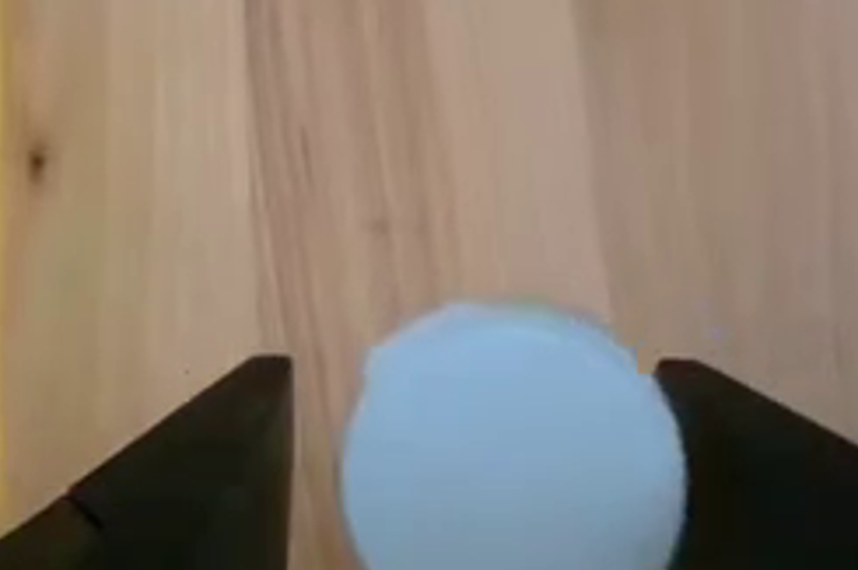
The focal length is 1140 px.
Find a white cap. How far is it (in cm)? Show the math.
Pixel: (509, 445)
Edges: (345, 471), (684, 492)
Span in the image = sqrt((684 - 345)^2 + (492 - 471)^2) = 340 px
True span: about 2.7 cm
Distance = focal length * true span / span in the image = 1140 * 2.7 / 340 = 9.1 cm
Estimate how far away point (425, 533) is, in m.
0.09
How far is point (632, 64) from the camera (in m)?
0.16
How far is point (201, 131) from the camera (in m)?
0.16
